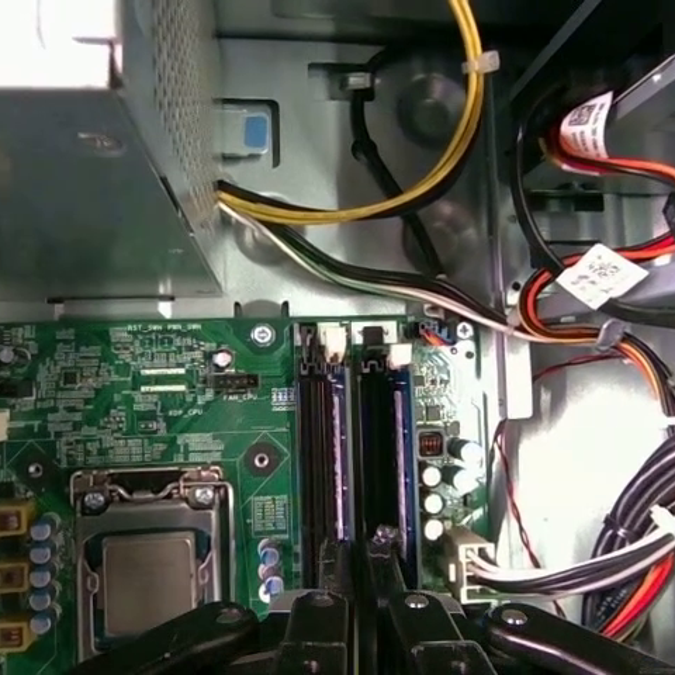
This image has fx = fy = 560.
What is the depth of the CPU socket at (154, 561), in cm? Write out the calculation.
True size ≈ 5.0 cm
Edge pixels: (77, 565), (233, 557)
Size in the image = sqrt((233 - 77)^2 + (565 - 557)^2) = 156 px
Depth = focal length * true size / size in the image = 560 * 5.0 / 156 = 17.9 cm
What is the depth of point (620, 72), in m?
0.146
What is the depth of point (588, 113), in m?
0.150
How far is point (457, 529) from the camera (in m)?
0.188
